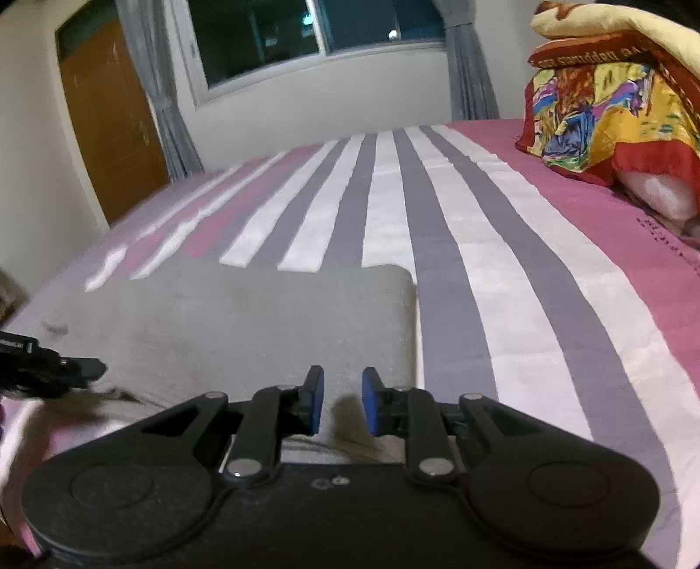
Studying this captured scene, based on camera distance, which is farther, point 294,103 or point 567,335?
point 294,103

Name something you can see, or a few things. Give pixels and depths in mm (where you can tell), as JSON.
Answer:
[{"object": "wooden door", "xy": [114, 127], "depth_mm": 1720}, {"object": "striped bed", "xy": [481, 272], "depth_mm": 293}, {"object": "pillow", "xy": [613, 109]}]

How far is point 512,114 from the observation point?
153.8cm

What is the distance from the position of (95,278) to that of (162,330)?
431 mm

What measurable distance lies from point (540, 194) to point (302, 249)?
1.224 ft

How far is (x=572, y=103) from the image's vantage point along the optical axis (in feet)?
1.417

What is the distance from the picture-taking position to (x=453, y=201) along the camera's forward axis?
43.8 cm

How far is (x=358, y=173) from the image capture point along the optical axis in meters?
0.652

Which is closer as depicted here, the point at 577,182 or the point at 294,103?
the point at 577,182

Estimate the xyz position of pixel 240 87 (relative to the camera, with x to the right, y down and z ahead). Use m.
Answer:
(-0.601, -1.310, 1.660)

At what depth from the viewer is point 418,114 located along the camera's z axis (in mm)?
1663

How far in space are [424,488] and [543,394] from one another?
177 mm

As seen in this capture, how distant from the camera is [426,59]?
57.84 inches

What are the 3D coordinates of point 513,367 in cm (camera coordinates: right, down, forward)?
(12.4, 4.9, 20.1)

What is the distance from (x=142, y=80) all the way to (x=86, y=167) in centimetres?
92.7

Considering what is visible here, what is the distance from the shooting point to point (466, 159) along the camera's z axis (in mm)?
610

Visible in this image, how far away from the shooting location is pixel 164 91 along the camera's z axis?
5.008 ft

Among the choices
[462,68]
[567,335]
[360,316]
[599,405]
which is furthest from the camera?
[462,68]
